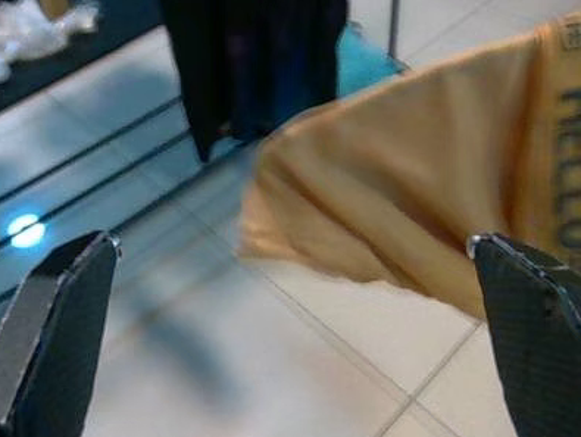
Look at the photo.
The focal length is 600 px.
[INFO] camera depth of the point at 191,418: 929 millimetres.
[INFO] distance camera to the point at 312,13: 944 millimetres.
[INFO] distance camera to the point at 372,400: 963 millimetres.
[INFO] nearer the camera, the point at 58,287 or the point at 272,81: The point at 58,287.
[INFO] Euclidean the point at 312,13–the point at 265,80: 139 millimetres.
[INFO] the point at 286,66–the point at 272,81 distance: 34 millimetres.
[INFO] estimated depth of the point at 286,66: 999 millimetres.
